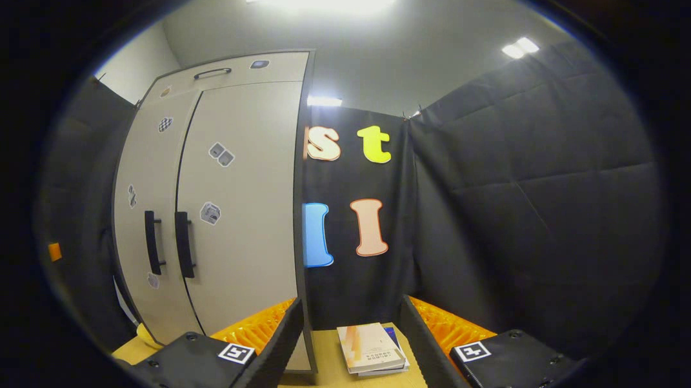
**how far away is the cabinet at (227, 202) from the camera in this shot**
From where the picture was taken, the cabinet at (227, 202) is about 339 millimeters away.

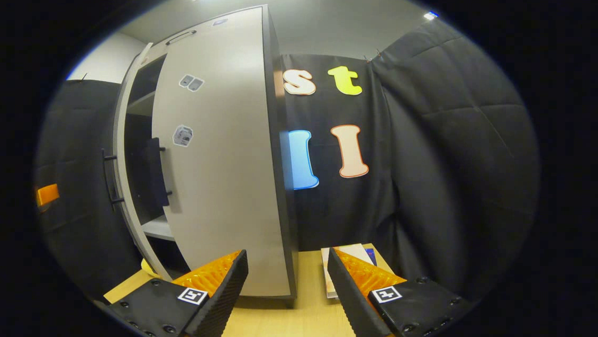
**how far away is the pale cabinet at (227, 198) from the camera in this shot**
From where the picture was taken, the pale cabinet at (227, 198) is about 288 millimeters away.

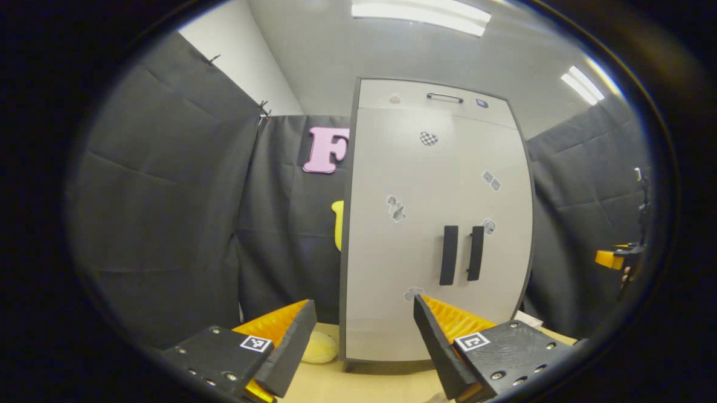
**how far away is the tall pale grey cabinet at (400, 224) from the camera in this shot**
From where the picture was taken, the tall pale grey cabinet at (400, 224) is about 432 millimeters away.

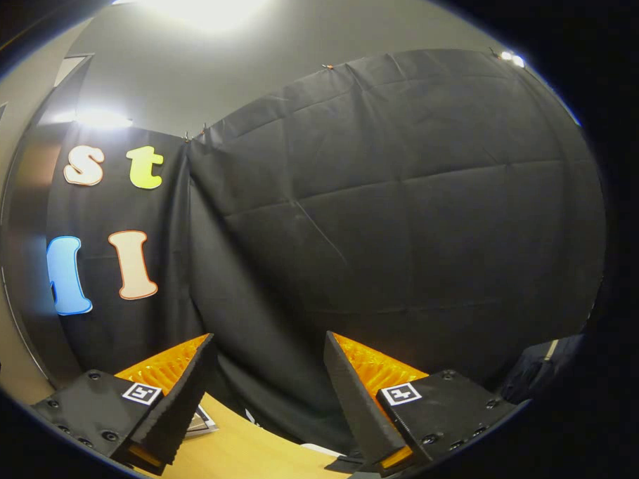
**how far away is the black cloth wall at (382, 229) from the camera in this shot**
From where the picture was taken, the black cloth wall at (382, 229) is about 559 millimeters away.

